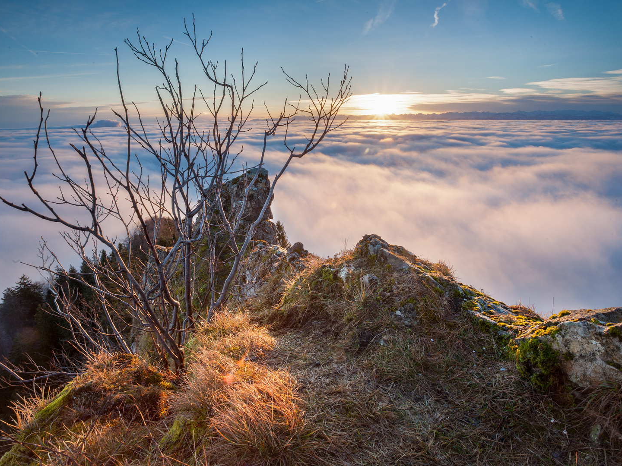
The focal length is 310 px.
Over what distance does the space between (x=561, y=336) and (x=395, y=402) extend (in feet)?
6.53

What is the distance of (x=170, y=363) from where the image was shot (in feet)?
19.8

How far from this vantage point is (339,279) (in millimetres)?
5785

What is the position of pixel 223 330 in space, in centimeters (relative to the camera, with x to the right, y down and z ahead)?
(-152, 170, 531)

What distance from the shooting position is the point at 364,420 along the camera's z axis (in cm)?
320

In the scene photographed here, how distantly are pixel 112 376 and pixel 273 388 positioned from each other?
6.95ft

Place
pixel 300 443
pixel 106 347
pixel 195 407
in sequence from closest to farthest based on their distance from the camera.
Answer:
pixel 300 443 < pixel 195 407 < pixel 106 347

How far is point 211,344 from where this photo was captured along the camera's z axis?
15.9ft

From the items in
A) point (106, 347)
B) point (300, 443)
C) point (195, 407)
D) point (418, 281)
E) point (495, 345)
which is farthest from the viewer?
point (106, 347)

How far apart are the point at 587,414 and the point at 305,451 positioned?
9.01 ft

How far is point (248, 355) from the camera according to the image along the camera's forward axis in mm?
4408

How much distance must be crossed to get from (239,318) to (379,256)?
2.84m

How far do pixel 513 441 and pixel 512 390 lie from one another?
1.90 feet

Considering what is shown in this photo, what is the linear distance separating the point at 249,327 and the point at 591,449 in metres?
4.38

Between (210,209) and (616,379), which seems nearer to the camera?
(616,379)

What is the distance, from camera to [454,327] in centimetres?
441

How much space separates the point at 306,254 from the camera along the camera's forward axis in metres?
9.10

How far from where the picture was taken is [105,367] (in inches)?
152

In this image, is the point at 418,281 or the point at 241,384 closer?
the point at 241,384

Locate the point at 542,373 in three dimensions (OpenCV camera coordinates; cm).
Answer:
(259, 158, 342)

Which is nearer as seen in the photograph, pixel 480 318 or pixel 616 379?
pixel 616 379

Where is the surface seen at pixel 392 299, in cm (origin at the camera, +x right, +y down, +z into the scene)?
(132, 108, 496)

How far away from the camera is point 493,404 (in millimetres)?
3335
